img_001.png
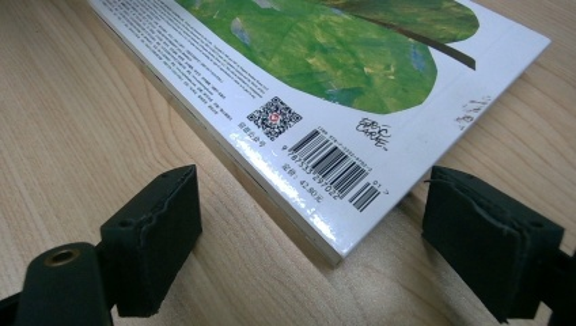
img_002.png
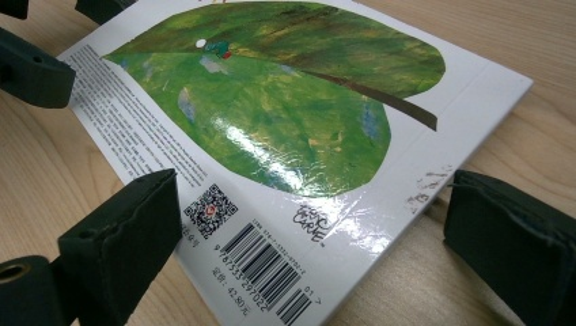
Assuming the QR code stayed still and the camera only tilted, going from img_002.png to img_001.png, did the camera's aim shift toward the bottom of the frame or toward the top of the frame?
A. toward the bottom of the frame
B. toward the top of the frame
A. toward the bottom of the frame
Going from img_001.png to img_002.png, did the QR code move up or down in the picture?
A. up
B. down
B. down
